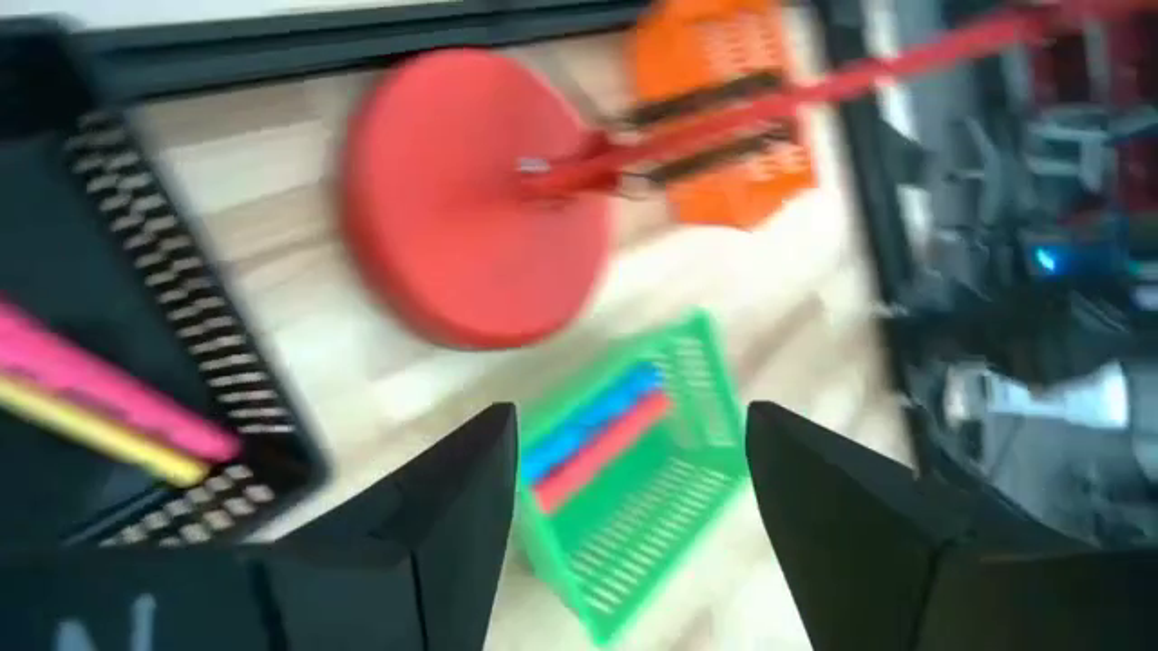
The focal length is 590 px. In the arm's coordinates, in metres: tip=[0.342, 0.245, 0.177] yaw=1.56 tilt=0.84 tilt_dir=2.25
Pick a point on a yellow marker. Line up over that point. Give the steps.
Yellow marker: at (105, 429)
Spot straight below the gripper: (325, 422)
Offset right in the picture ≈ -0.074 m
Offset up in the picture ≈ -0.001 m
Picture right, in the arm's axes = (cos(yaw), sin(yaw)) = (cos(1.56), sin(1.56)) = (0.011, 1.000)
Picture up, in the arm's axes = (-sin(yaw), cos(yaw)) = (-1.000, 0.011)
Move = offset right · picture right + offset up · picture up = -0.074 · (0.011, 1.000) + (-0.001) · (-1.000, 0.011) = (0.000, -0.074) m
Target = tip + move = (0.342, 0.245) + (0.000, -0.074) = (0.342, 0.171) m
Length of the move = √(0.000² + (-0.074)²) = 0.074 m
Lined up before moving (within 0.02 m)? 0.074 ≥ 0.02, so no
